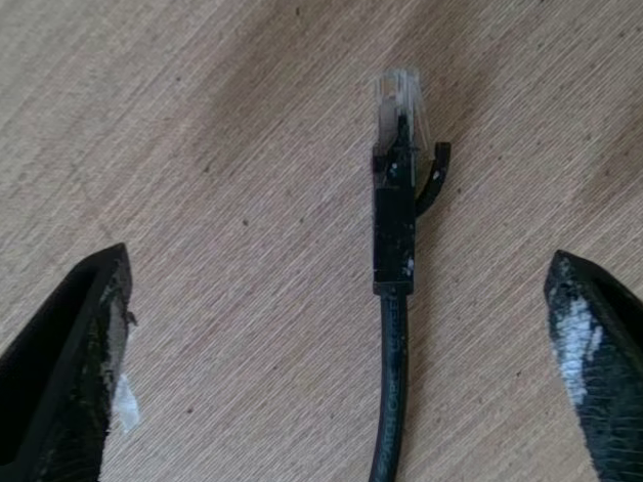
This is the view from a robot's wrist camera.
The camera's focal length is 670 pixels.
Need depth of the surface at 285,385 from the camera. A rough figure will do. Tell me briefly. The distance between the lens and the surface at 285,385 is 14 cm.
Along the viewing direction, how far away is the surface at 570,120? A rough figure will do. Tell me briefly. The distance from the camera to the surface at 570,120 is 13 cm.
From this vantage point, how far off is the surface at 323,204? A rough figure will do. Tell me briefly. The distance from the camera to the surface at 323,204 is 14 cm.
